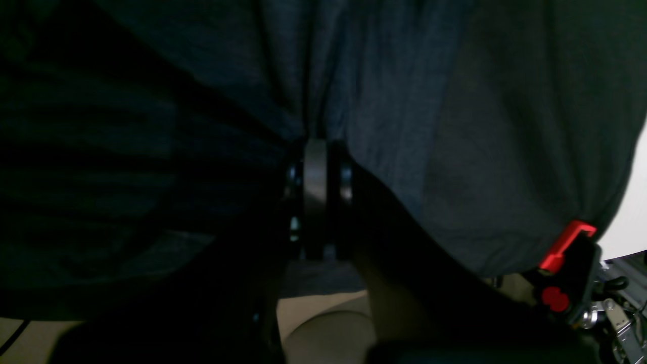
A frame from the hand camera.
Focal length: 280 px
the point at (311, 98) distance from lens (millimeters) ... 130
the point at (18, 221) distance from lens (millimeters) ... 116
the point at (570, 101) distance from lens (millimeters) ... 184
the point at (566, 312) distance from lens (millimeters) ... 248
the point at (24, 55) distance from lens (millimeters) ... 94
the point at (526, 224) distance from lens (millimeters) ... 232
